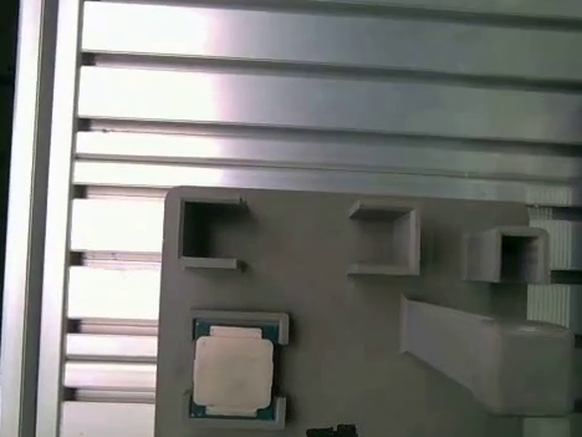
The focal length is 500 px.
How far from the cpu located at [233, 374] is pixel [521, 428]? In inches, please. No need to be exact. Approx. 7 in
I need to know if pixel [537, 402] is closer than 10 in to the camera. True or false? True
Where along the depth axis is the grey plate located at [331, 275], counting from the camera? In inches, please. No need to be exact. Approx. 11 in
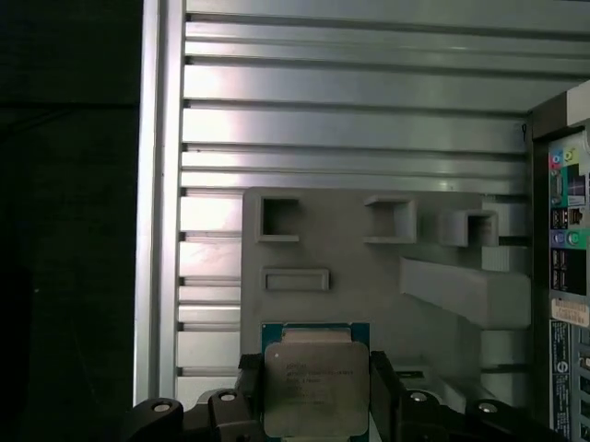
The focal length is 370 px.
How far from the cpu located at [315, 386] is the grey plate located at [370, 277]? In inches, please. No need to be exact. Approx. 7 in
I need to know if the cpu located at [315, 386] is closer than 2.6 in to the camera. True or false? False
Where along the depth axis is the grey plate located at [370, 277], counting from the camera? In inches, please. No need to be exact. Approx. 13 in
